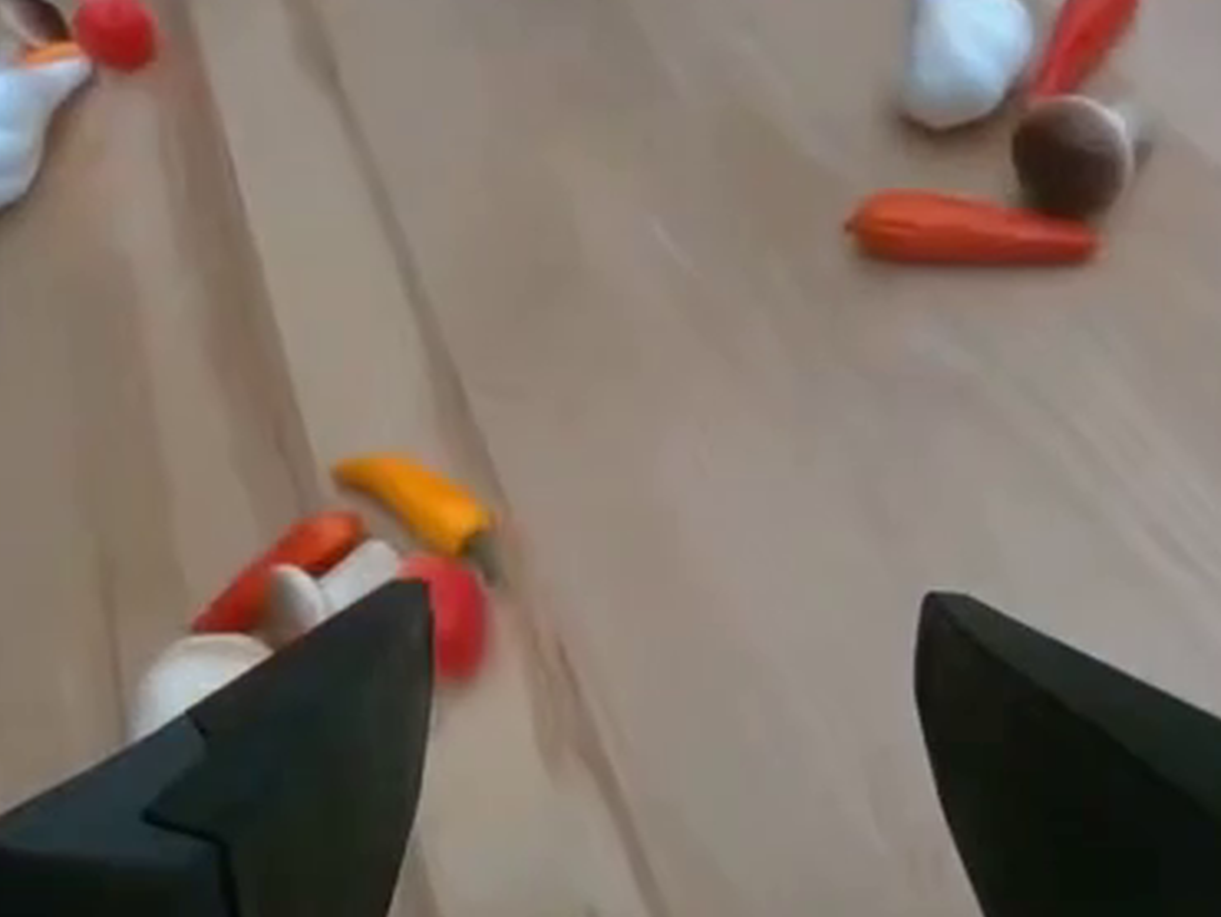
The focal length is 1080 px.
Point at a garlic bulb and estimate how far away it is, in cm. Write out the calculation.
Pixel: (971, 28)
Opposite edges: (909, 42), (1031, 42)
Size in pixels = 1031 - 909 = 122 px
Real size ~ 2.9 cm
Depth = focal length * real size / size in pixels = 1080 * 2.9 / 122 = 25.7 cm
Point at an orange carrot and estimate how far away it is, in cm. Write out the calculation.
Pixel: (915, 225)
Opposite edges: (849, 227), (1090, 227)
Size in pixels = 1090 - 849 = 241 px
Real size ~ 5.5 cm
Depth = focal length * real size / size in pixels = 1080 * 5.5 / 241 = 24.6 cm
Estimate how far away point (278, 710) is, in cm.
7.4
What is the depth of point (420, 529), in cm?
26.5
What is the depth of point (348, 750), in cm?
7.6
